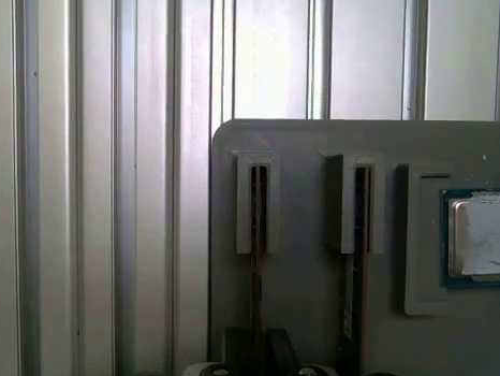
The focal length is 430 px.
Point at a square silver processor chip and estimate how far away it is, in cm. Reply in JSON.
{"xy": [489, 222], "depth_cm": 15.6}
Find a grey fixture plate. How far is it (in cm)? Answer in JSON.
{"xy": [487, 346], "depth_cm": 17.1}
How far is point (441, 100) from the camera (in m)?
0.170
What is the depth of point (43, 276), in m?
0.173
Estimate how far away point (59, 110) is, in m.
0.168
